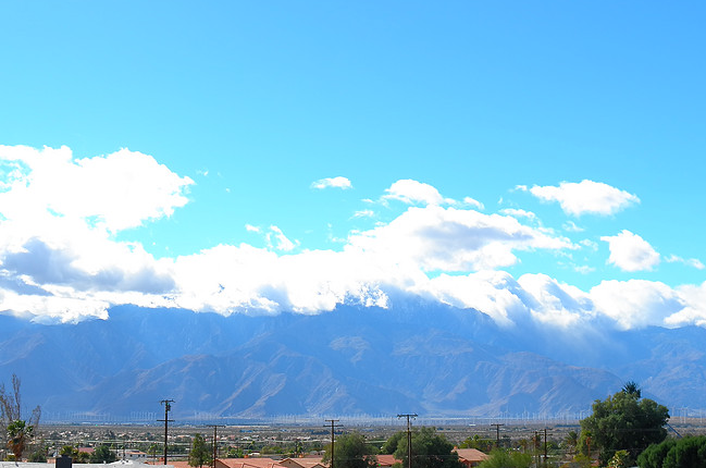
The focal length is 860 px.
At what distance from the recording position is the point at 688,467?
64610mm

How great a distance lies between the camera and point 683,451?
65.1m

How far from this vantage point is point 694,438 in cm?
6697

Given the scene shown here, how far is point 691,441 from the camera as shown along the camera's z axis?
66.1 m

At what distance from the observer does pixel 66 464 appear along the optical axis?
5599 cm
